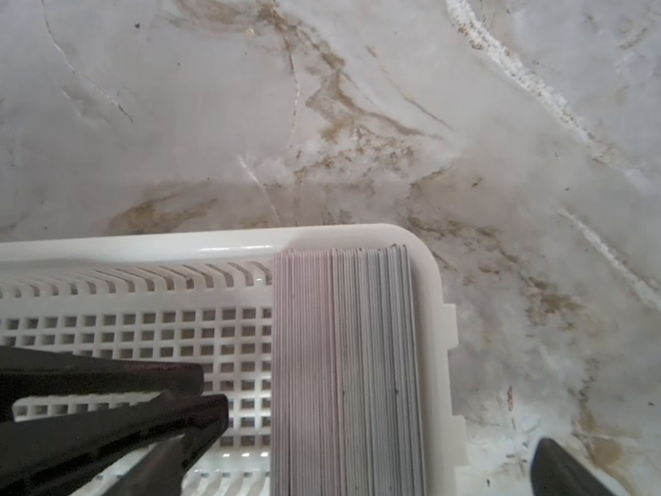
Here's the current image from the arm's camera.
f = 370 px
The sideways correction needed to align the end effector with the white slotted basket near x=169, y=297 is 9.1 centimetres to the left.
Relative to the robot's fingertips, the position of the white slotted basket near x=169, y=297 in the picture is higher.
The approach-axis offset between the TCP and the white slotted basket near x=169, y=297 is 8.4 centimetres.
